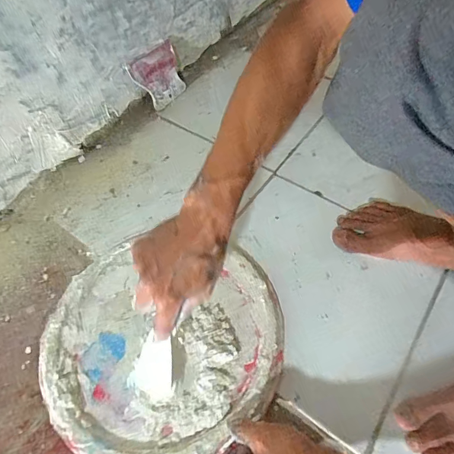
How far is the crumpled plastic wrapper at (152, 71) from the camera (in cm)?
75.0
